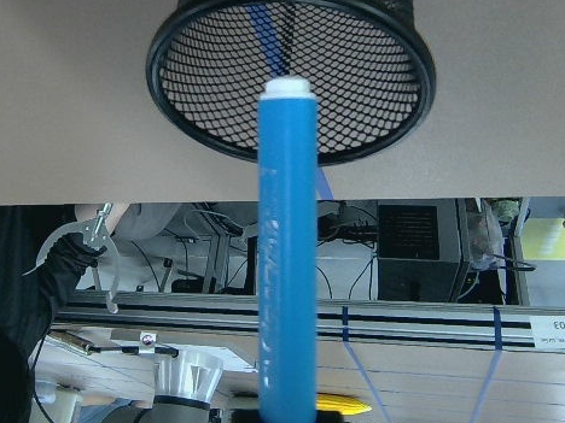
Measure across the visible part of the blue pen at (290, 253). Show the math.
Actual size: about 1.3 cm
Edge pixels: (258, 253), (315, 253)
Apparent size = 315 - 258 = 57 px
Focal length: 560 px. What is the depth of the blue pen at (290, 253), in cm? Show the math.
Depth = focal length * actual size / apparent size = 560 * 1.3 / 57 = 12.8 cm
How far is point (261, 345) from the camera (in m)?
0.13
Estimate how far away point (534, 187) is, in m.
0.40
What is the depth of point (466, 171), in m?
0.39
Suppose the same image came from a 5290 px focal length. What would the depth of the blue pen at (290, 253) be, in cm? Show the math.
Depth = focal length * actual size / apparent size = 5290 * 1.3 / 57 = 120.6 cm
